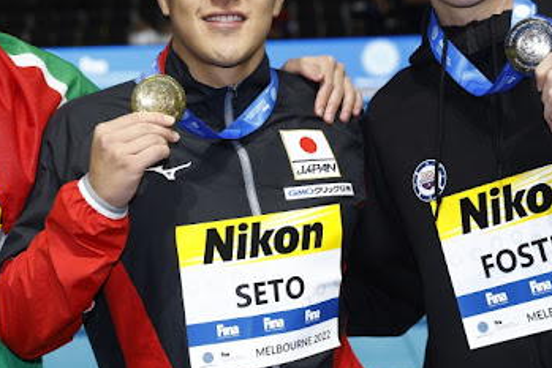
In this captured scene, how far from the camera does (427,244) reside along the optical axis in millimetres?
2316

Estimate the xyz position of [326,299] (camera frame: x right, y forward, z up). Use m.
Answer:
(0.10, 2.26, -0.23)

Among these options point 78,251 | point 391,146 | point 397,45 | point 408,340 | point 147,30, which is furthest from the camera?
point 147,30

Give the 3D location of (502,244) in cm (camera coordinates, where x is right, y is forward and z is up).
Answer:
(44, 226, -12)

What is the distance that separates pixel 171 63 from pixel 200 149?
20 cm

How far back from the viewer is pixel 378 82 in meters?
9.50

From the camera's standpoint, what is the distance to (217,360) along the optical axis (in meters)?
2.17

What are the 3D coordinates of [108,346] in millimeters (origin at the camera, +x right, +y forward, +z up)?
(-331, 2259, -322)

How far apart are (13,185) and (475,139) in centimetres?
92

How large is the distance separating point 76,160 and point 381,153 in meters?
0.64

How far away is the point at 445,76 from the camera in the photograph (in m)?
2.37

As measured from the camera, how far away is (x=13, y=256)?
216 centimetres

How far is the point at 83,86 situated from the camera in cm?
257

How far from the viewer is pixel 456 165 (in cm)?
231

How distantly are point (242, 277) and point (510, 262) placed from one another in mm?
518

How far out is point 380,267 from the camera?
98.2 inches

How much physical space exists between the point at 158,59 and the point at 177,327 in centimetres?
61

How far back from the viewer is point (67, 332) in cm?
219

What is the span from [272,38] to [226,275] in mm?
9936

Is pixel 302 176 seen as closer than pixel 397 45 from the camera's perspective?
Yes

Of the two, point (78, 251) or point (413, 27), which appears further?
point (413, 27)

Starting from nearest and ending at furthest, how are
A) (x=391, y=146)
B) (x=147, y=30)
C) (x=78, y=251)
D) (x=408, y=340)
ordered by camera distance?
1. (x=78, y=251)
2. (x=391, y=146)
3. (x=408, y=340)
4. (x=147, y=30)

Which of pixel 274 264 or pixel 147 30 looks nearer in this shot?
pixel 274 264
